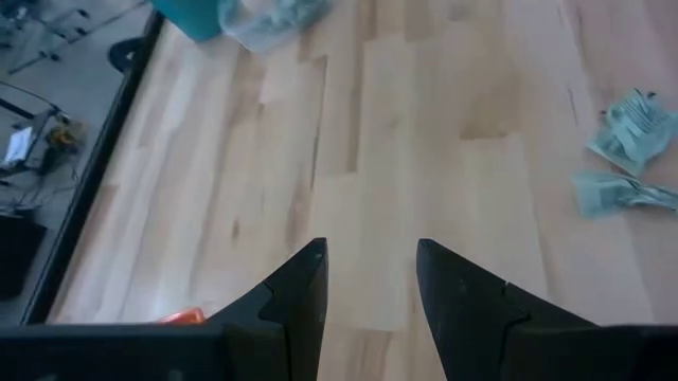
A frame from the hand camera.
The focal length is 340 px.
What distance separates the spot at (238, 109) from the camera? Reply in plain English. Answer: 41.2 cm.
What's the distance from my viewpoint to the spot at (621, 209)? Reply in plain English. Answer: Estimated at 20.4 cm.
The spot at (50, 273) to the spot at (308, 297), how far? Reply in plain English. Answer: Close to 50.7 cm.
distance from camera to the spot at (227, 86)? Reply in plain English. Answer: Maybe 44.3 cm.
